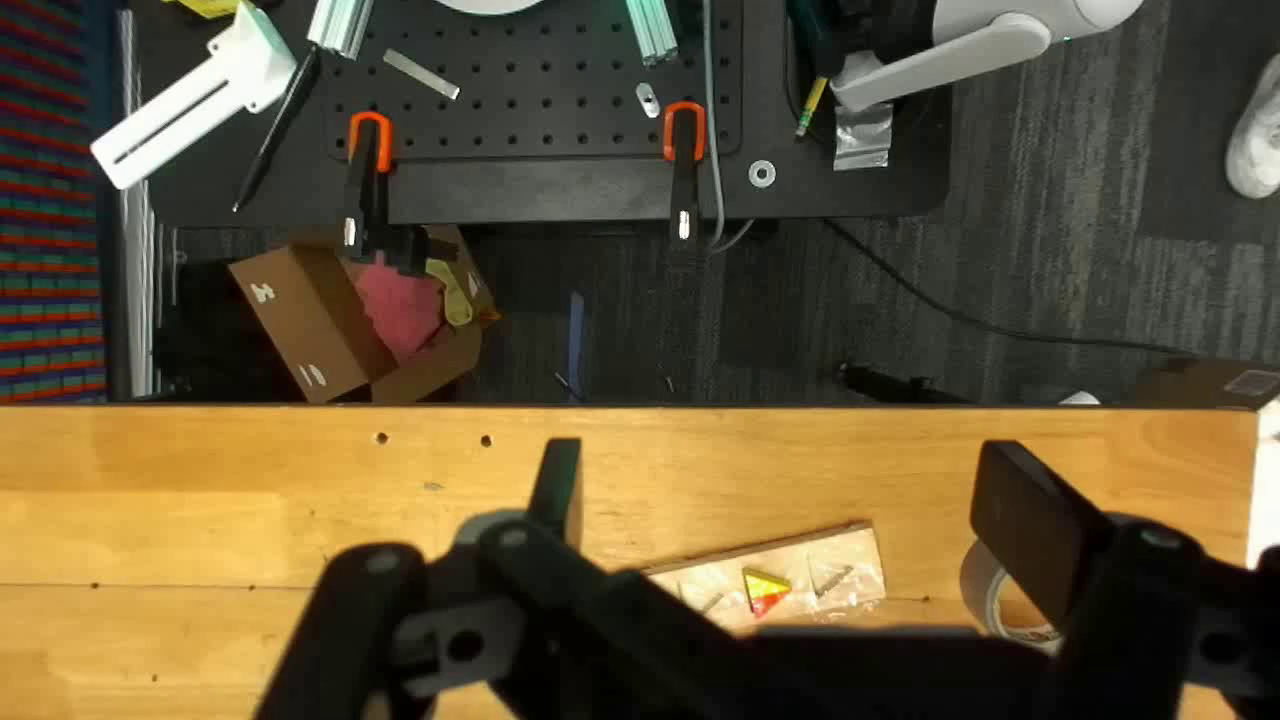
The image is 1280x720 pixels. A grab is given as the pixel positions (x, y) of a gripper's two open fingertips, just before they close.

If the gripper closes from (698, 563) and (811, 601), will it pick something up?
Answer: No

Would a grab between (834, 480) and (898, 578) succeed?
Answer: No

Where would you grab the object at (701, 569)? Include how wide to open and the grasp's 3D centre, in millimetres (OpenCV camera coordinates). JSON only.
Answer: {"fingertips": [[772, 529], [780, 626]], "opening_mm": 74, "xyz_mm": [98, 158, 543]}

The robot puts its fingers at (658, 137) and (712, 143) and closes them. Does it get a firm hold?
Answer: Yes

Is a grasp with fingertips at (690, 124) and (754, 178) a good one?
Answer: No

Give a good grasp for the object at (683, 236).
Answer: [[657, 181], [711, 182]]

